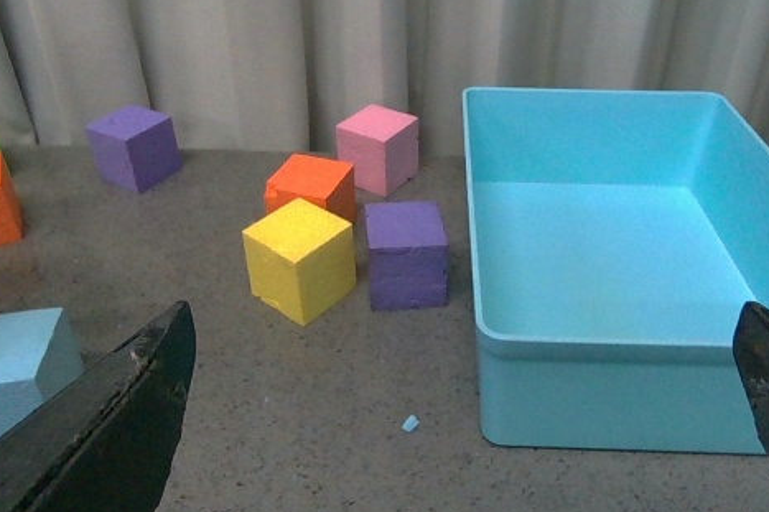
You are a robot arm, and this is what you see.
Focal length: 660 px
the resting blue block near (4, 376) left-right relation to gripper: left
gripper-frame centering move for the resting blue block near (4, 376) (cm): left: 23.0, down: 21.2
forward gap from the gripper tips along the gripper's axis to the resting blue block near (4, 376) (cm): 18.2
